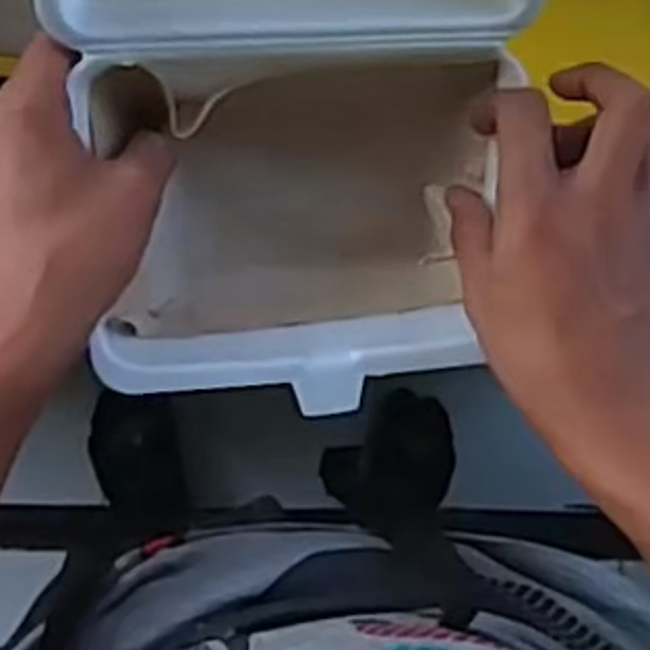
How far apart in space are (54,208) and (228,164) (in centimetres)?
9.1

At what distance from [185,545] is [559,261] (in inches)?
7.48

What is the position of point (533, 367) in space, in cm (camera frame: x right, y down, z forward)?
(7.7, 1.6, 44.0)

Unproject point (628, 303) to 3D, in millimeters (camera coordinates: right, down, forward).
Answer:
(112, -8, 438)

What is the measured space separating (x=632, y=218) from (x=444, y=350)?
0.095 metres

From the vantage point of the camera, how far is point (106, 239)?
434mm

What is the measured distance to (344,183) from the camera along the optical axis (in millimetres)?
506

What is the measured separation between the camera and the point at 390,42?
0.477 metres

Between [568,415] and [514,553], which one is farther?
[514,553]

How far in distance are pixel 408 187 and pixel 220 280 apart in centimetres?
9.0

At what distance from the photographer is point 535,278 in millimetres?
437

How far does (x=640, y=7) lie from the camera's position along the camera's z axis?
21.09 inches

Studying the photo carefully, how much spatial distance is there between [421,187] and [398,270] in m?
0.039

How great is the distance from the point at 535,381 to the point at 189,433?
2.925ft

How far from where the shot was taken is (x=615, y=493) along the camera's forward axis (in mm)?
426

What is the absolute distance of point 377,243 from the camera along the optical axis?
52.1 cm

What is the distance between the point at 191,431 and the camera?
50.99 inches

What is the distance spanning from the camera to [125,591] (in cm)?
46.7

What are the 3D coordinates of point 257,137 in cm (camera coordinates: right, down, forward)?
(-2.7, -7.6, 48.7)

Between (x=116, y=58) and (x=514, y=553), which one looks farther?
(x=514, y=553)
